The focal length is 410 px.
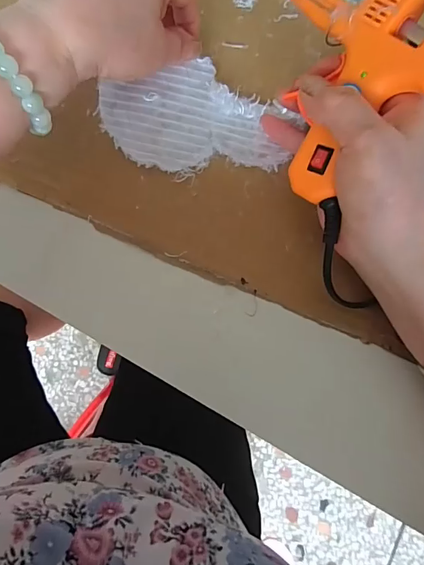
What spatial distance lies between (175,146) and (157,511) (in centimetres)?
23.6

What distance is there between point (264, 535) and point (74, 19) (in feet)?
3.564

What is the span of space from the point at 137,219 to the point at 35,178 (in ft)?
0.254

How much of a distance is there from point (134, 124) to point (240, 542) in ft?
0.891

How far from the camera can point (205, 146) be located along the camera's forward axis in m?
0.274

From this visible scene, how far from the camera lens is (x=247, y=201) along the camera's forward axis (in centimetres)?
27.4

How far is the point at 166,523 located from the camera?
252 mm

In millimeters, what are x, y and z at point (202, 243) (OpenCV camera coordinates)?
(-8, -27, 270)

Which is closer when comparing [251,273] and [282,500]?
[251,273]

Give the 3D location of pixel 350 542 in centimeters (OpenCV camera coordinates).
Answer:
(31.5, 59.9, 100.7)

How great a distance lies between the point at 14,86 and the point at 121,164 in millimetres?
95

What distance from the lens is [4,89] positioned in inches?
7.13

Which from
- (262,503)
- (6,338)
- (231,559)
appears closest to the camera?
(231,559)

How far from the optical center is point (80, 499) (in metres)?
0.257

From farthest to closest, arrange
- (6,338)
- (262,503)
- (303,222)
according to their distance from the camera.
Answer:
(262,503)
(6,338)
(303,222)

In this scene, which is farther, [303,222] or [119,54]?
[303,222]

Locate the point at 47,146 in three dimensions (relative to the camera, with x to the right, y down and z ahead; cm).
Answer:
(-11.6, -9.6, 26.9)

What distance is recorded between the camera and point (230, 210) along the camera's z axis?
0.272 metres

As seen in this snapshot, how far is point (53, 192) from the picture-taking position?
0.880 ft

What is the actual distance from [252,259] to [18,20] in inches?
7.28

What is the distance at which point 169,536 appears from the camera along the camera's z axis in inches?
9.60

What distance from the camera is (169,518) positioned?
0.838 feet

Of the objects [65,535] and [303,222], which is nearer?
[65,535]
